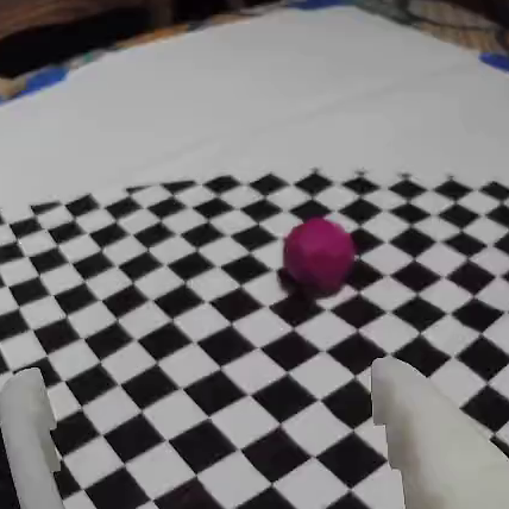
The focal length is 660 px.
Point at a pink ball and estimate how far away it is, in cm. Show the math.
Location: (320, 252)
Opposite edges: (286, 238), (349, 269)
Size in pixels = sqrt((349 - 286)^2 + (269 - 238)^2) = 70 px
Real size: about 3.2 cm
Distance from the camera = focal length * real size / size in pixels = 660 * 3.2 / 70 = 30.2 cm
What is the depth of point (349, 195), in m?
0.383
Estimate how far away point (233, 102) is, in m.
0.494
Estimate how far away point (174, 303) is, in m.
0.305
